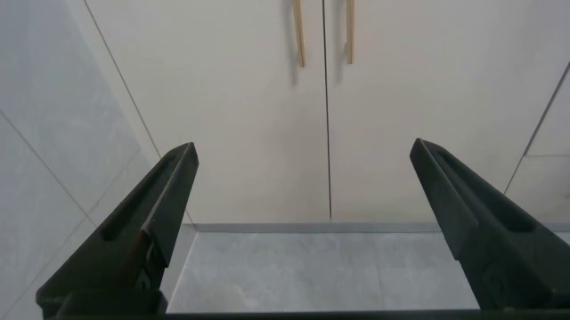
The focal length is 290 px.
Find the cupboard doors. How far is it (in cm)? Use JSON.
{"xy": [401, 116], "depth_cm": 58.3}
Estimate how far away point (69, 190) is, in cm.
49.4
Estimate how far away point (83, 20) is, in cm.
50.8
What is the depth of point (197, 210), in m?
0.814
